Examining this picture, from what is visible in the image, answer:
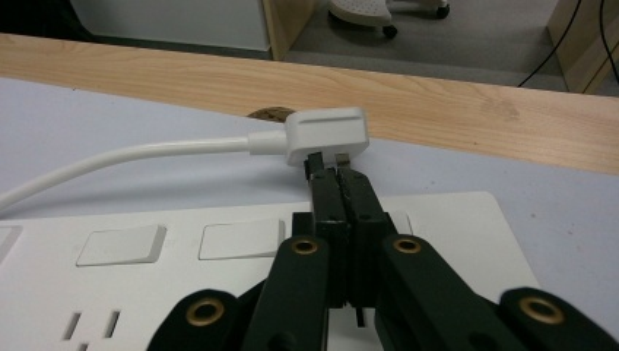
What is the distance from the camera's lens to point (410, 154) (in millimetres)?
167

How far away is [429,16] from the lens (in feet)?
5.514

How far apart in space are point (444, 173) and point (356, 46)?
4.976 feet

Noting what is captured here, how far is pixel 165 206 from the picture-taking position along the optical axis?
0.157 metres

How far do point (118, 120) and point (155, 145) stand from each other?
0.290ft

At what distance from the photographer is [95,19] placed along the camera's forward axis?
1.514 meters

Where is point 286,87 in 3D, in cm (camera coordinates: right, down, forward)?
(-1.8, -7.1, 25.6)

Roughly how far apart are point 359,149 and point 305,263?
3.49 inches

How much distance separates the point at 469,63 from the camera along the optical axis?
53.73 inches

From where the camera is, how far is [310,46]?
156.3cm

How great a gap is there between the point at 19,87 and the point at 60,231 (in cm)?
19.8

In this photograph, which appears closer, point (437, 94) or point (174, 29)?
point (437, 94)

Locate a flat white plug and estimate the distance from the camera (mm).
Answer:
[324,133], 134 mm

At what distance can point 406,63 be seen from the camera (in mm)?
1399

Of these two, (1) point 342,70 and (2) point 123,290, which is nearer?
(2) point 123,290

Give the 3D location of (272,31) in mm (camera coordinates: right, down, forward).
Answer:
(-156, -611, 1347)

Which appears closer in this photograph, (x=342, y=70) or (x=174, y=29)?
(x=342, y=70)

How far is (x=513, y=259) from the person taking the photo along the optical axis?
10.1 centimetres
